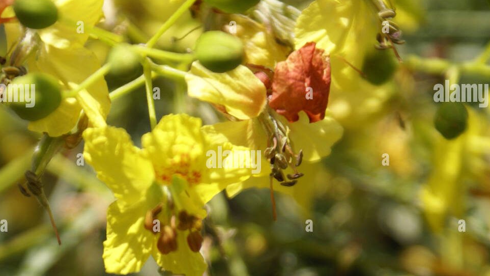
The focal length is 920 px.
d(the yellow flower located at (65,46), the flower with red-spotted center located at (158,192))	2.2 centimetres
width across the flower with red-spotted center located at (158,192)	2.0 centimetres
